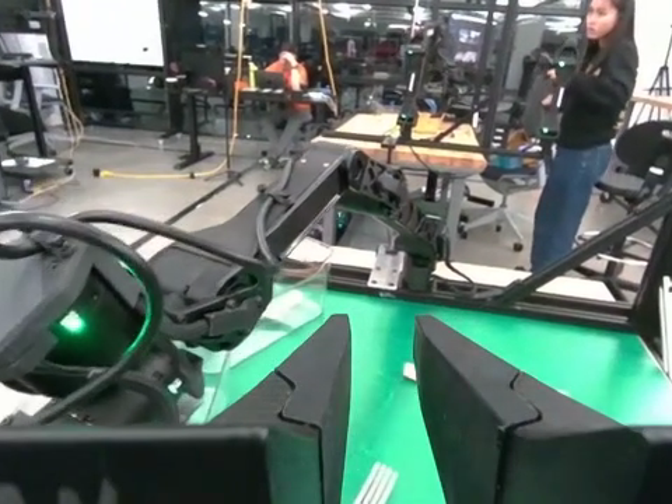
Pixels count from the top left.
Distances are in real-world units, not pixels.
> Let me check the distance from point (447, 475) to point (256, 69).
402 centimeters
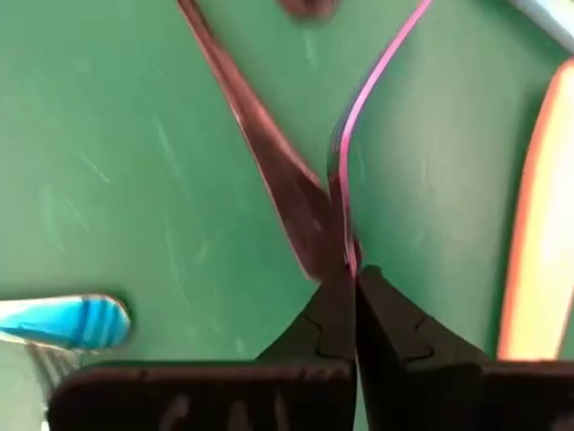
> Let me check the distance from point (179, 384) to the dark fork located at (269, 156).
10 centimeters
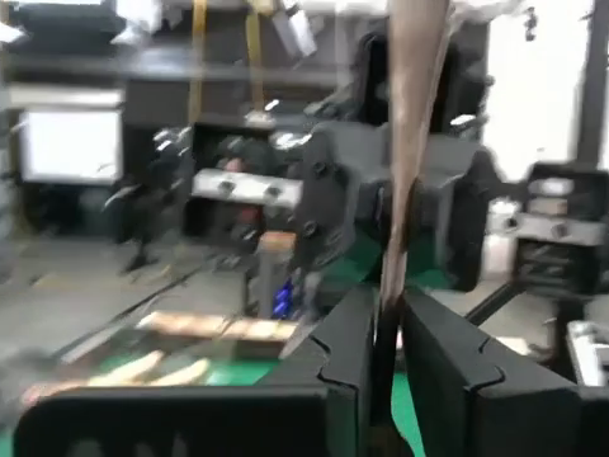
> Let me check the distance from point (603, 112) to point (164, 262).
447 centimeters
